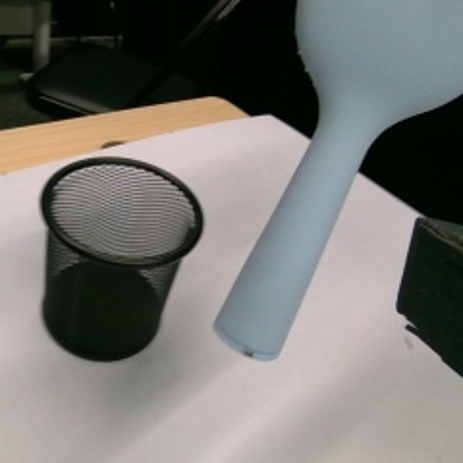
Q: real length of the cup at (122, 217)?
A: Roughly 126mm.
